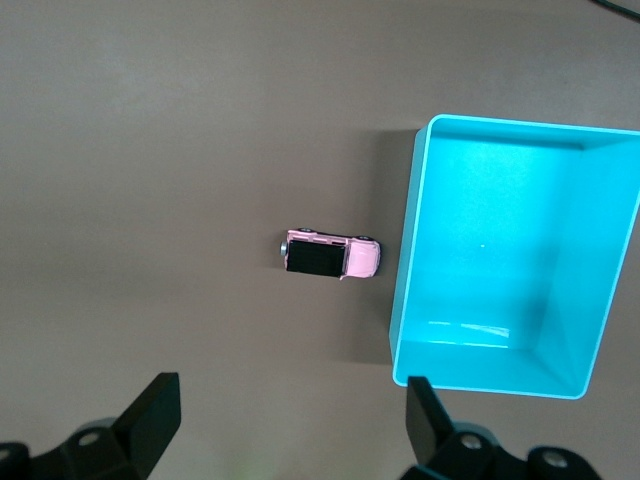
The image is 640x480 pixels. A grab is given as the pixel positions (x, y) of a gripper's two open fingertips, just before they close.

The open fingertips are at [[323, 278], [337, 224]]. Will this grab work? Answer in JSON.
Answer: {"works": true}

